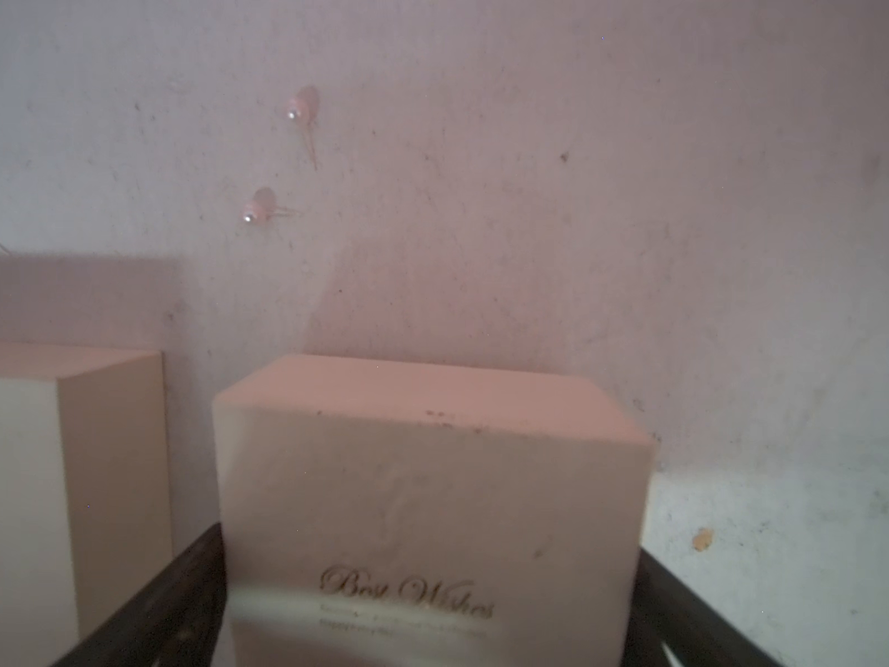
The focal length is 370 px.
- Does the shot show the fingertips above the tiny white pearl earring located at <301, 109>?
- No.
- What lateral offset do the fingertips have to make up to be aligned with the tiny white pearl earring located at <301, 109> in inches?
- Looks like 1.3 inches left.
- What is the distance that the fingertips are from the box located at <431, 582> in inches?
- The gap is 0.6 inches.
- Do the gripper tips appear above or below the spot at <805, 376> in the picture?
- In the picture, the gripper tips are below the spot at <805, 376>.
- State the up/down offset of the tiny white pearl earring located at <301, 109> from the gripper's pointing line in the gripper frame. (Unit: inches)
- Jog 3.7 inches up.
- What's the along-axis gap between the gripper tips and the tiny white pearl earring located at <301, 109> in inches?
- I'd say 2.4 inches.
